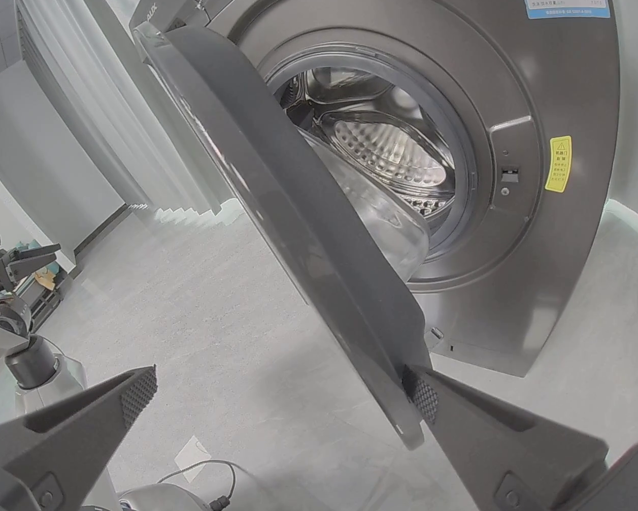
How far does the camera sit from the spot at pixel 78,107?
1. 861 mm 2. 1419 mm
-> 2
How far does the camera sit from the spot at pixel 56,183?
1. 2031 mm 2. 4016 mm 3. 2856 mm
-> 1
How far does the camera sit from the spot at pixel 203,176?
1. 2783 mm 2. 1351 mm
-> 2
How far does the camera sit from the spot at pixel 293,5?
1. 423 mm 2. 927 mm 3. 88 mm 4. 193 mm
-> 4
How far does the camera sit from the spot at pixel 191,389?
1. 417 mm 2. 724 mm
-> 2
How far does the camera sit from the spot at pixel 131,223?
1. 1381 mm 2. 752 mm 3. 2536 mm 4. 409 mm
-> 3
